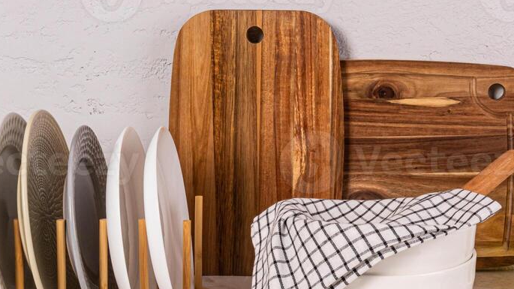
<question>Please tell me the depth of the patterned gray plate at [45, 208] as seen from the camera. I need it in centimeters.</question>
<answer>The camera is 122.1cm from the patterned gray plate at [45, 208].</answer>
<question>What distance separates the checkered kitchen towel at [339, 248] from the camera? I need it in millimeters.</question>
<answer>That's 1074mm.</answer>
